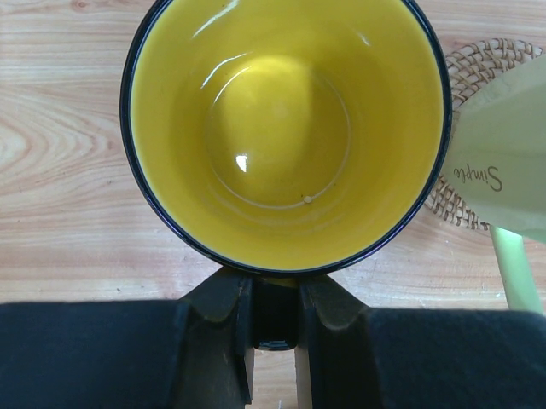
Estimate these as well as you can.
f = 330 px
The camera sees pixel (503, 274) at a depth of one hundred forty-five millimetres.
Pixel (84, 145) lies at a distance from pixel (60, 187) of about twenty-eight millimetres.
The camera sees pixel (369, 69) at a depth of one hundred fourteen millimetres.
In this photo, of pixel (84, 145) and pixel (345, 197), the more distant one is pixel (84, 145).
From the camera's viewpoint, the closer of pixel (60, 187) and pixel (206, 133) is pixel (206, 133).
Pixel (444, 19) lies at roughly one hundred eighty-two millimetres from the camera.
Taking depth into account, pixel (206, 133) and pixel (369, 69) are seventy-one millimetres apart.
